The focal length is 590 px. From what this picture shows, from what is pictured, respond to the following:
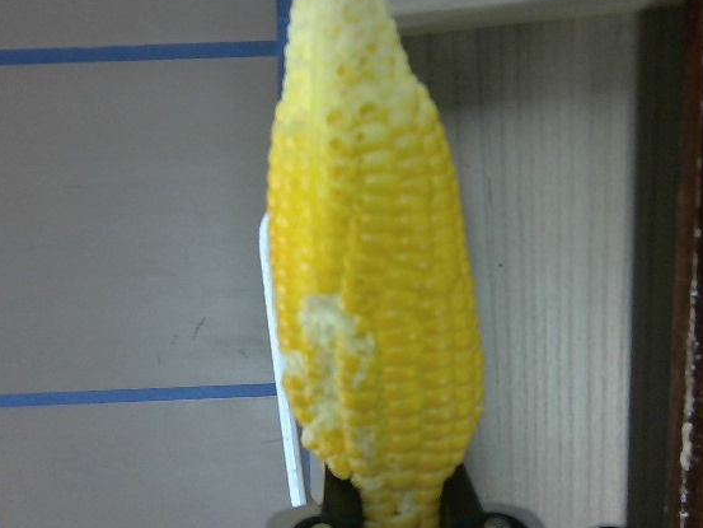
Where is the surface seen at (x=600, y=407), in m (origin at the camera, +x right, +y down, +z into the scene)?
(0.133, 0.077, 0.316)

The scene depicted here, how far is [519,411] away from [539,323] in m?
0.049

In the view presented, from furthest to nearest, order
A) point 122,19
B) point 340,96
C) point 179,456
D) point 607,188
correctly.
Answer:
point 179,456 > point 122,19 > point 607,188 > point 340,96

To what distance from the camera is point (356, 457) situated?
0.123m

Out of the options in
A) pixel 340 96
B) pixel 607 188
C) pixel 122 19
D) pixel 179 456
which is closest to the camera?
pixel 340 96

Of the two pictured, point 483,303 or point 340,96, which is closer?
point 340,96

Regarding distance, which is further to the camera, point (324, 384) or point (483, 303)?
point (483, 303)

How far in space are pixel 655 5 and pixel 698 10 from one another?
74 mm

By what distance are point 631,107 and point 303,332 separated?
237 millimetres

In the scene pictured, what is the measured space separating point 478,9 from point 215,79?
21.4cm

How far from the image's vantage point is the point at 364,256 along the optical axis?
115 millimetres

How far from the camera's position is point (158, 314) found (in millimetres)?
420

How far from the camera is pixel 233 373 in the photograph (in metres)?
0.430

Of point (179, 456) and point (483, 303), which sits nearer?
point (483, 303)

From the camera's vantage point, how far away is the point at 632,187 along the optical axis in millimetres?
293

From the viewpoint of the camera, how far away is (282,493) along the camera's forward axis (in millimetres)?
448

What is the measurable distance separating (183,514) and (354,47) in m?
0.430

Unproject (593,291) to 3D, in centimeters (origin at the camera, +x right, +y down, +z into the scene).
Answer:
(12.4, 1.4, 30.4)

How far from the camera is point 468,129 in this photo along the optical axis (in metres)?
0.288

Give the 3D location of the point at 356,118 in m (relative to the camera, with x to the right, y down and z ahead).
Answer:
(0.001, -0.027, 0.111)

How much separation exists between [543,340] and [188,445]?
0.903ft

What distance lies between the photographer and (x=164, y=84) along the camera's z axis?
0.392 meters

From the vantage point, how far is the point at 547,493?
0.325 metres
